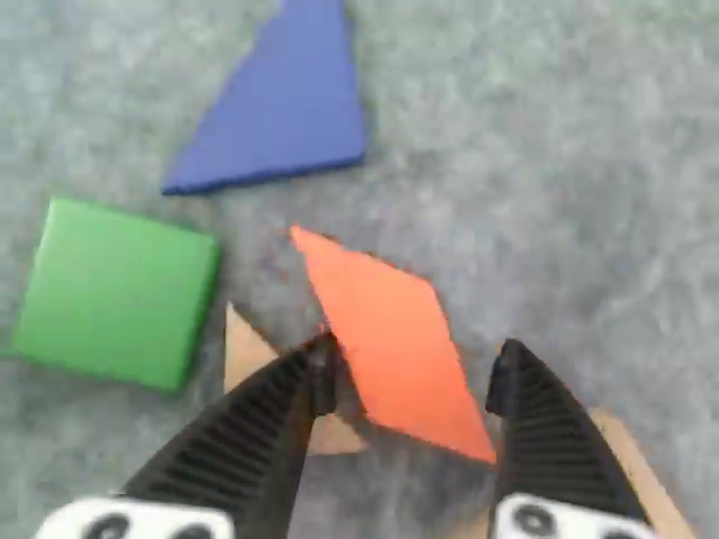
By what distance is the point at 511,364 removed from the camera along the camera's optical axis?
0.372 feet

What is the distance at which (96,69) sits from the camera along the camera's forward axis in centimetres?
11.3

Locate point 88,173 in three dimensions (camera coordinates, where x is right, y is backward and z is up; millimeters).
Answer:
(-63, -114, 22)

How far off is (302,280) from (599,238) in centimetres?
8.0

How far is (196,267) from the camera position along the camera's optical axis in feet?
0.360

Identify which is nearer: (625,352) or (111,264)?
(111,264)

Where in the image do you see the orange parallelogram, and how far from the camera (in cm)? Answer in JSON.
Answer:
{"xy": [394, 331], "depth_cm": 11.9}

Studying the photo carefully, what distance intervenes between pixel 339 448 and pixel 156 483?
48 millimetres

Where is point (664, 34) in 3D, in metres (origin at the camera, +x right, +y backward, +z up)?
(0.079, -0.137, 0.064)

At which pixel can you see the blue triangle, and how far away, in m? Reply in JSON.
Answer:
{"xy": [281, 107], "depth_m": 0.111}

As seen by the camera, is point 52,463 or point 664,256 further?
point 664,256

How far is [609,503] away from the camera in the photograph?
3.09 inches

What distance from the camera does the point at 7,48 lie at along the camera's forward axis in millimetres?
110

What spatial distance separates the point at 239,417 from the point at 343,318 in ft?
0.110

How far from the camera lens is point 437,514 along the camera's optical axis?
0.433 ft

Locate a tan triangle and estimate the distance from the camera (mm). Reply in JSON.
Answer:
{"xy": [249, 357], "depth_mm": 114}

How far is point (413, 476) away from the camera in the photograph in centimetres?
13.1

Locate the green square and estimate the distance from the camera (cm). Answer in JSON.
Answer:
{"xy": [118, 291], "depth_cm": 10.7}

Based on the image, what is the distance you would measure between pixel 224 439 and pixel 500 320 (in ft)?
0.247

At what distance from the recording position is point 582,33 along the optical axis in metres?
0.133
